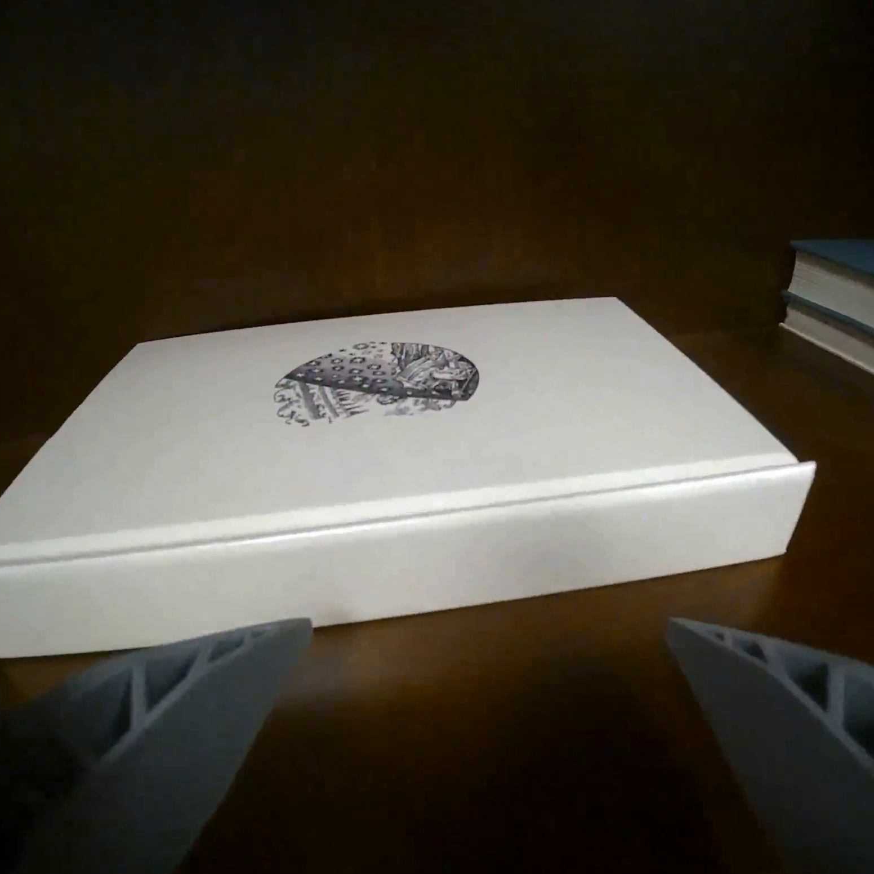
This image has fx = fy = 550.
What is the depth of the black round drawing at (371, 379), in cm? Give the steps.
Real span ≈ 7.3 cm
Edges: (274, 390), (477, 369)
Span in the image = √((477 − 274)² + (390 − 369)²) = 204 px
Depth = focal length × real span / span in the image = 550 × 7.3 / 204 = 19.7 cm
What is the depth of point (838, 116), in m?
0.266
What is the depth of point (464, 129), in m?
0.233
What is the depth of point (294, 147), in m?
0.221
